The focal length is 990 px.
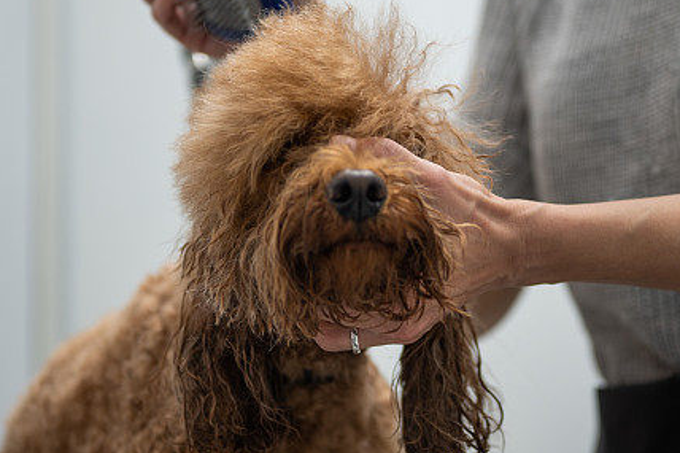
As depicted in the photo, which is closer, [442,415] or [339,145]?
[339,145]

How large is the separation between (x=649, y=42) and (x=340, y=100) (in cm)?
43

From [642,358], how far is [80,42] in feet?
3.96

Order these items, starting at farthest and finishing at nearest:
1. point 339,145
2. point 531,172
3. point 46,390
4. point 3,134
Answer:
point 3,134 → point 531,172 → point 46,390 → point 339,145

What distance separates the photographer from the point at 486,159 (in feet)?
2.74

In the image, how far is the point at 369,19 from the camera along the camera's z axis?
75 cm

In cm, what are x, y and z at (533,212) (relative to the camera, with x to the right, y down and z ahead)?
(15, -1, 74)

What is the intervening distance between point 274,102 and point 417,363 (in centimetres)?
26

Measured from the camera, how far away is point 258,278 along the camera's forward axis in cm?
69

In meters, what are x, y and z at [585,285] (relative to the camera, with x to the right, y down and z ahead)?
(0.27, 0.06, 1.07)

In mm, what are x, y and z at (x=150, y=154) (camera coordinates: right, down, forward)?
(-347, -133, 1842)

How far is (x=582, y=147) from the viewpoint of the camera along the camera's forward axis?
3.42ft

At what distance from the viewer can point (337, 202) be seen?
0.64 metres

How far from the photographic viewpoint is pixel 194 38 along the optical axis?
0.92 meters

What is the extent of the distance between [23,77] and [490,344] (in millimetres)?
961

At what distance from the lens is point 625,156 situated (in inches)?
39.5

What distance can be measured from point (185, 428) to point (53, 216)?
40.9 inches

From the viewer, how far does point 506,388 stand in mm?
1821

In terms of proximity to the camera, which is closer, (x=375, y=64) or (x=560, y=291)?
(x=375, y=64)

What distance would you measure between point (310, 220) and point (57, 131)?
4.10 ft

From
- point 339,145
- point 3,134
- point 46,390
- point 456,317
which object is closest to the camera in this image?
point 339,145

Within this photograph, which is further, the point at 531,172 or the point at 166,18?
the point at 531,172

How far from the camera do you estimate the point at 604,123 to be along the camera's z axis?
1.02m
